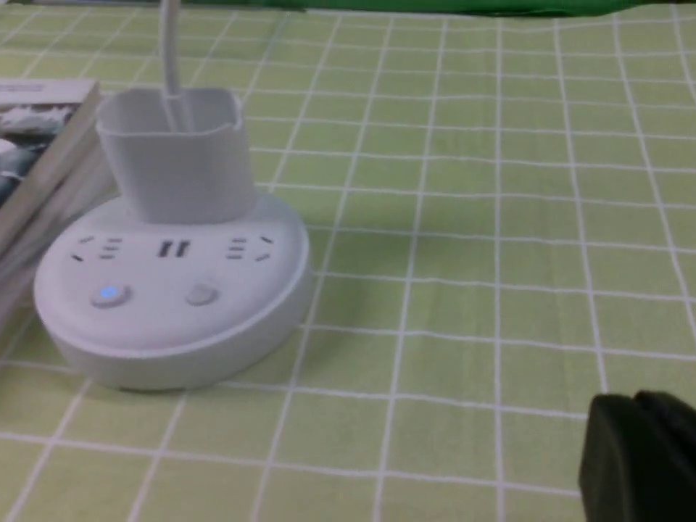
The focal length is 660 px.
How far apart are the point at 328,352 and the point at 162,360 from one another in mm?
77

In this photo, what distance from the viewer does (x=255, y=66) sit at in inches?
21.47

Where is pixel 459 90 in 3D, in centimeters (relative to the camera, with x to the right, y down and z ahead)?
(8.6, -13.2, 50.5)

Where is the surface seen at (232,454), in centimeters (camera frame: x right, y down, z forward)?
(-4.9, 8.3, 28.4)

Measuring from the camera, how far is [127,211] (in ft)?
1.184

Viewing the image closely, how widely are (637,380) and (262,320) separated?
178mm

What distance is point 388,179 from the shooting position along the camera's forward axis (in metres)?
0.428

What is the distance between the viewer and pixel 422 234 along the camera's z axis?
1.266 ft

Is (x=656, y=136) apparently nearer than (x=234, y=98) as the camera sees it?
No

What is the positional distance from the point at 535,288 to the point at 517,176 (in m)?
0.102

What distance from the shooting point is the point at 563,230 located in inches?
15.02

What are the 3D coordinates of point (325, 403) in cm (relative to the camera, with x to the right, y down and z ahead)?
(-1.0, 6.5, 30.1)

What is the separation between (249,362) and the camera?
0.316 metres

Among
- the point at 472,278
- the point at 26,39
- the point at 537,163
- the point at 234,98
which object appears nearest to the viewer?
the point at 234,98

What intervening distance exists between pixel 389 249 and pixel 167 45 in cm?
15.6

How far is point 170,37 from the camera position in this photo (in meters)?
0.320

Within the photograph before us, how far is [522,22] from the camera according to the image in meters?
0.580

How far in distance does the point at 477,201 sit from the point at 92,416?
0.244m

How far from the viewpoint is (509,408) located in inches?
11.53

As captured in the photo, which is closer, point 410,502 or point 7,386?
point 410,502

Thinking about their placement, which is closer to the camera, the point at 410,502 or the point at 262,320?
the point at 410,502

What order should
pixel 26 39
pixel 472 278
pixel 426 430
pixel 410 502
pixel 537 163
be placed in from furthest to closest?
pixel 26 39 > pixel 537 163 > pixel 472 278 > pixel 426 430 > pixel 410 502

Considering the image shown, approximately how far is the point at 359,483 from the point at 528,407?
84 mm
